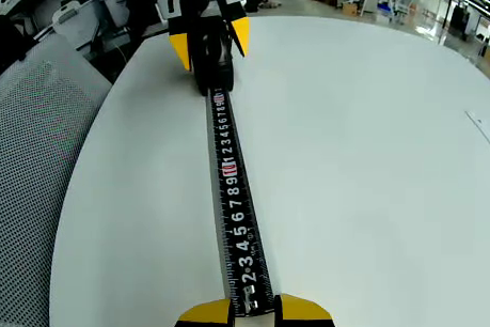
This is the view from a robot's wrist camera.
**Question:** How wide is the tape measure at 251,294, for grasping purposes? (in centimetres)
**Answer:** 2.5 centimetres

